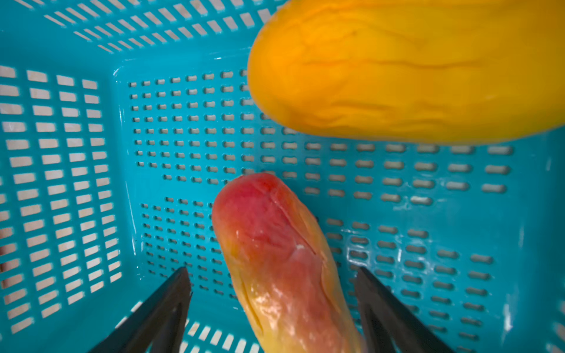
how much sideways and how much vertical for the gripper to target the yellow fruit at (434,71)
Right 0.046 meters and up 0.086 meters.

distance left right from fingers to the basket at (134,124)?
Left 0.123 meters.

Determine if the end effector, advanced 0.2 meters along its pointing direction, would still be short of the basket. (Y/N)
N.

